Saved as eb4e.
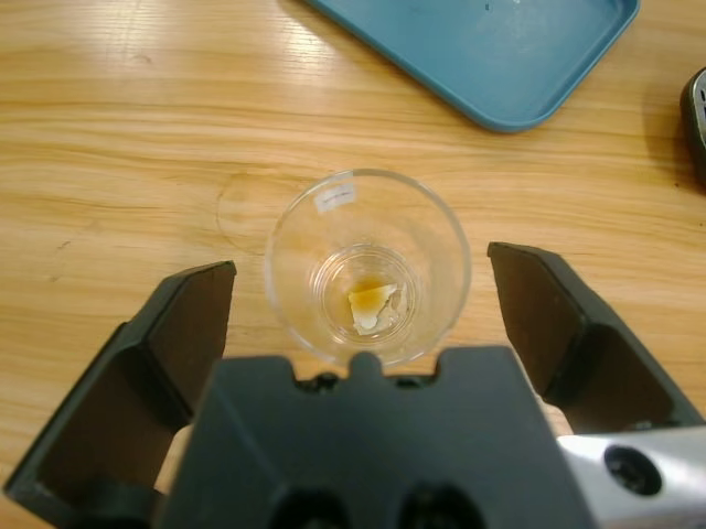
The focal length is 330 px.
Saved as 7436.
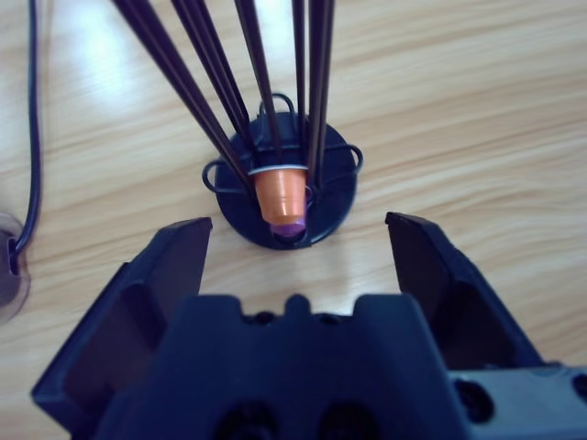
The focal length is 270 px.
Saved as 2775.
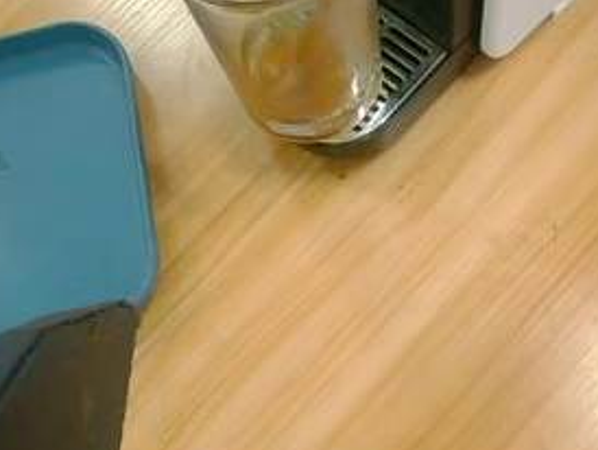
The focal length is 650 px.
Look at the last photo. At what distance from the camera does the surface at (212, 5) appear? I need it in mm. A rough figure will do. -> 227 mm.
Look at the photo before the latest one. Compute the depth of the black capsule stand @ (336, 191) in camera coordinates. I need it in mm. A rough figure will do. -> 207 mm.
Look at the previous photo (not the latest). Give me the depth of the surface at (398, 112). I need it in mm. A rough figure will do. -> 224 mm.
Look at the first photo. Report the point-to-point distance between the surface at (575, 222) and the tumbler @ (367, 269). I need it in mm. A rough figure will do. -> 131 mm.
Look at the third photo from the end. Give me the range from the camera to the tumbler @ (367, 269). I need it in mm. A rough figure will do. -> 197 mm.
